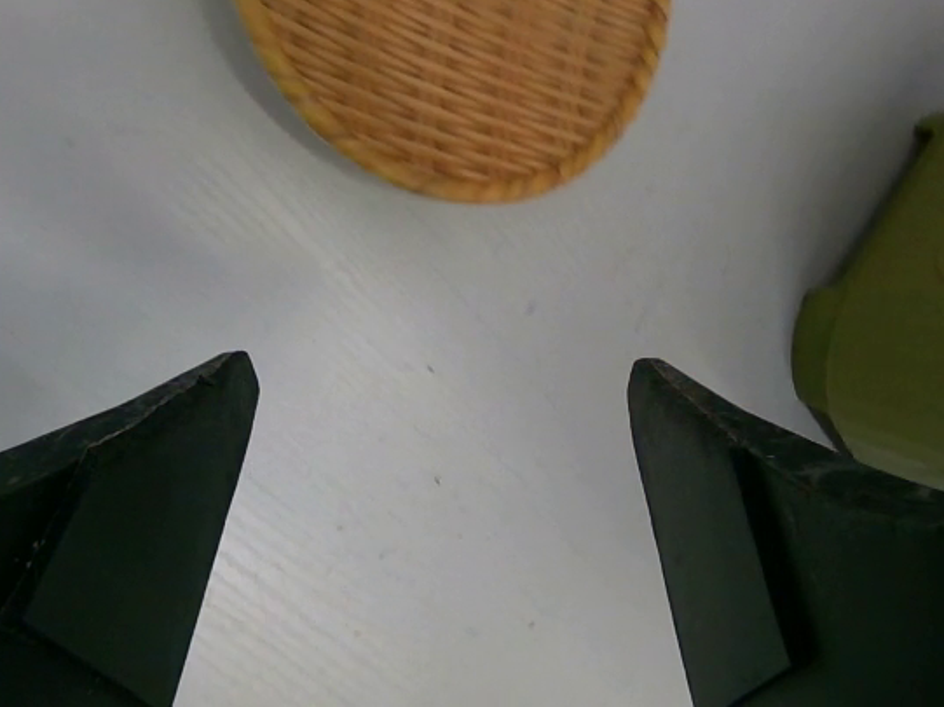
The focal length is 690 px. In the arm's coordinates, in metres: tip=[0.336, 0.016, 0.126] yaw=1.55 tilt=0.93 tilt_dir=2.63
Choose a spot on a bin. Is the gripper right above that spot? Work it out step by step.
Bin: pixel (939, 308)
Spot straight below the gripper: (286, 317)
Error right in the image ≈ 0.282 m
Error up in the image ≈ -0.005 m
Image right, in the arm's axes = (cos(yaw), sin(yaw)) = (cos(1.55), sin(1.55)) = (0.021, 1.000)
Image up, in the arm's axes = (-sin(yaw), cos(yaw)) = (-1.000, 0.021)
Move = error right * image right + error up * image up = 0.282 * (0.021, 1.000) + (-0.005) * (-1.000, 0.021) = (0.011, 0.282) m
Target = tip + move = (0.336, 0.016) + (0.011, 0.282) = (0.347, 0.298) m
Length of the move = sqrt(0.011^2 + 0.282^2) = 0.282 m
Lined up (within 0.02 m)? 0.282 >= 0.02, so no
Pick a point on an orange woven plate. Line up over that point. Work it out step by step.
Orange woven plate: pixel (444, 11)
Spot straight below the gripper: (286, 317)
Error right in the image ≈ 0.053 m
Error up in the image ≈ 0.107 m
Image right, in the arm's axes = (cos(yaw), sin(yaw)) = (cos(1.55), sin(1.55)) = (0.021, 1.000)
Image up, in the arm's axes = (-sin(yaw), cos(yaw)) = (-1.000, 0.021)
Move = error right * image right + error up * image up = 0.053 * (0.021, 1.000) + 0.107 * (-1.000, 0.021) = (-0.106, 0.055) m
Target = tip + move = (0.336, 0.016) + (-0.106, 0.055) = (0.230, 0.071) m
Length of the move = sqrt((-0.106)^2 + 0.055^2) = 0.119 m
Already lined up (within 0.02 m)? 0.119 >= 0.02, so no
